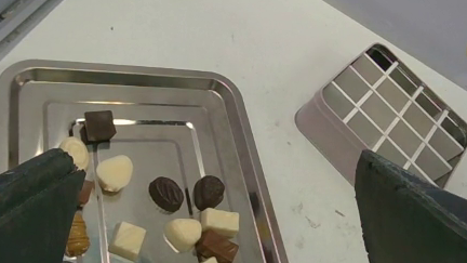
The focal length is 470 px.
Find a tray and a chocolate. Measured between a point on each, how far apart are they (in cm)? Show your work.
Tray: pixel (184, 136), depth ≈ 49.8 cm
Chocolate: pixel (168, 196), depth ≈ 43.9 cm
Difference in the image plane ≈ 5.3 cm
Depth difference = 49.8 - 43.9 = 5.9 cm
Distance = sqrt(difference in the image plane^2 + depth difference^2) = sqrt(5.3^2 + 5.9^2) = 7.9 cm
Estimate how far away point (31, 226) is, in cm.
11.5
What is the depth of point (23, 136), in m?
0.430
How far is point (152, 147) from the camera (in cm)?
47.6
